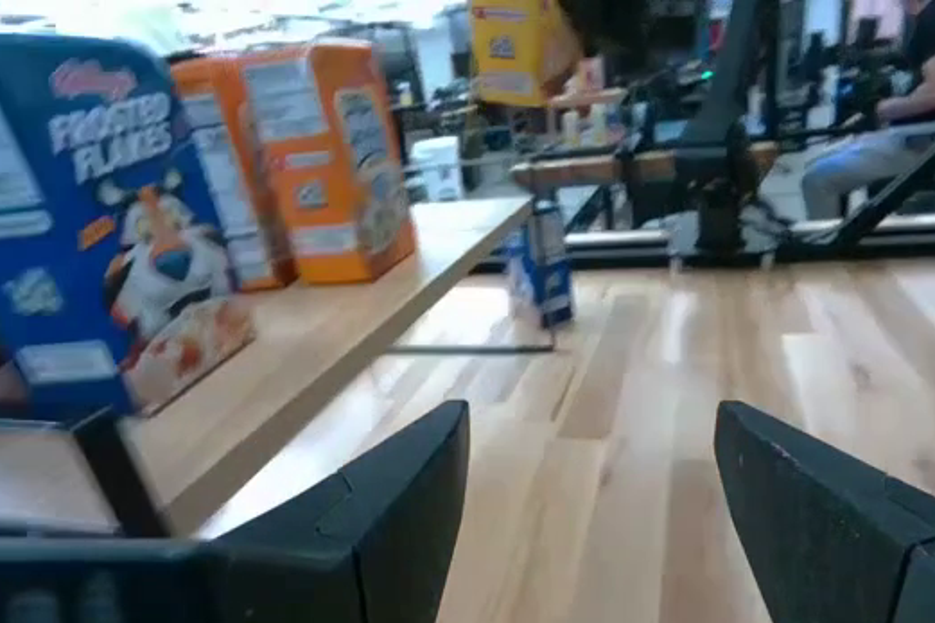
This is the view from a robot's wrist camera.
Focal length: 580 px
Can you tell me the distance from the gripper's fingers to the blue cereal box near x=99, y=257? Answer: 6.9 inches
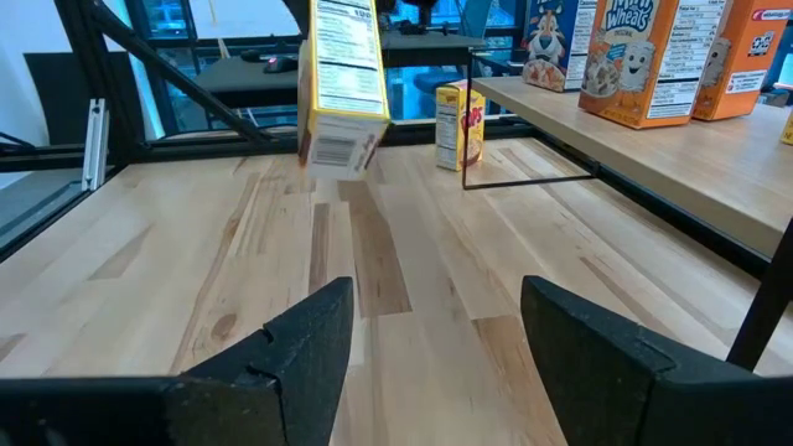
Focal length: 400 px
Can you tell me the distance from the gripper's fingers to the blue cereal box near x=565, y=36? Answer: 14.3 inches
